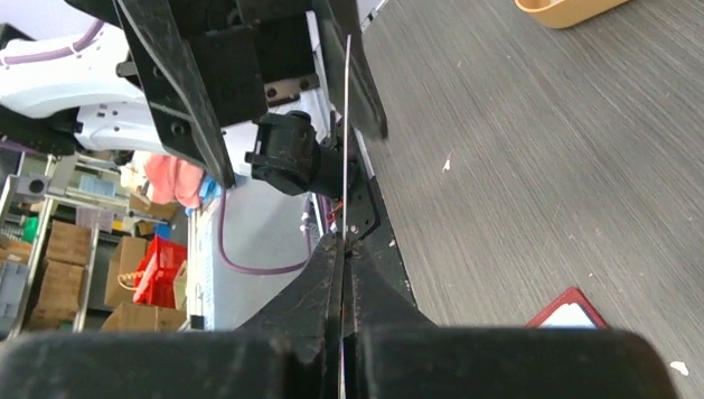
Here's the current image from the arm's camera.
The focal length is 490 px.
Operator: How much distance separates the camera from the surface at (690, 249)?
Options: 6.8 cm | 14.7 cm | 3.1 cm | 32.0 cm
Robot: 32.0 cm
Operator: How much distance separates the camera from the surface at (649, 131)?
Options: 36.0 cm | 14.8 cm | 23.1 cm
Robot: 36.0 cm
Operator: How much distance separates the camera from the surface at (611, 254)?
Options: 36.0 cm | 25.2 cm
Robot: 36.0 cm
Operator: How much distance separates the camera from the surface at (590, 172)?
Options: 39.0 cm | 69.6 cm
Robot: 39.0 cm
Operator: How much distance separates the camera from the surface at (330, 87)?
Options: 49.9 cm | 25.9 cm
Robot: 25.9 cm
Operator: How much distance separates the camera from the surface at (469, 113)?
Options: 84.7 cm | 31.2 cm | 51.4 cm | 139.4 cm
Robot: 51.4 cm
